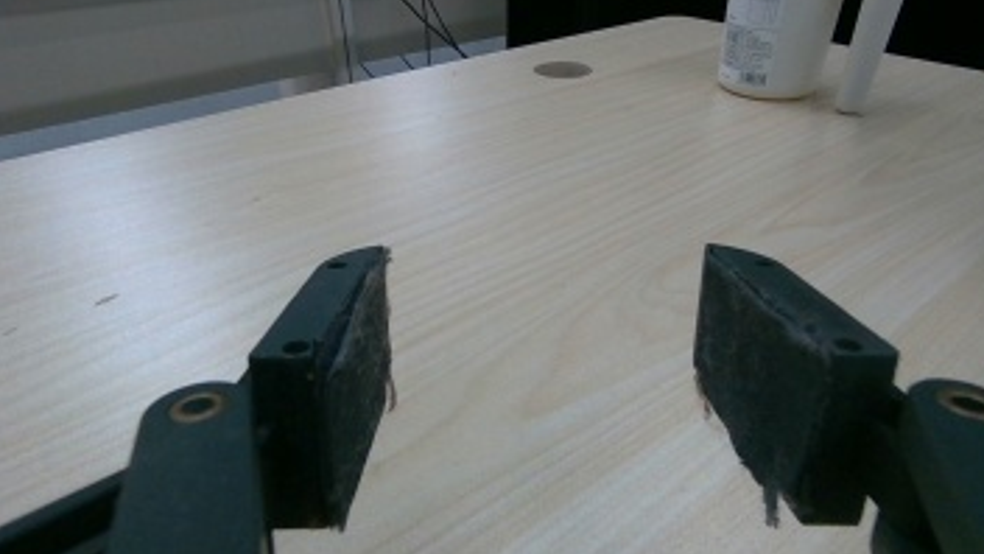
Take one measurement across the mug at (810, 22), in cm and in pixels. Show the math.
Physical size ≈ 9.9 cm
Edge pixels: (728, 11), (891, 34)
Apparent size = √((891 - 728)² + (34 - 11)²) = 165 px
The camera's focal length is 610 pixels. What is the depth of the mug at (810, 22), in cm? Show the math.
Distance from the camera = focal length · physical size / apparent size = 610 · 9.9 / 165 = 36.6 cm
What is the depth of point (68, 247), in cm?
26.8
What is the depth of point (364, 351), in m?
0.088
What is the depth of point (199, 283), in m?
0.244
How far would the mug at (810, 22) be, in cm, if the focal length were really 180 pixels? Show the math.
Distance from the camera = focal length · physical size / apparent size = 180 · 9.9 / 165 = 10.8 cm
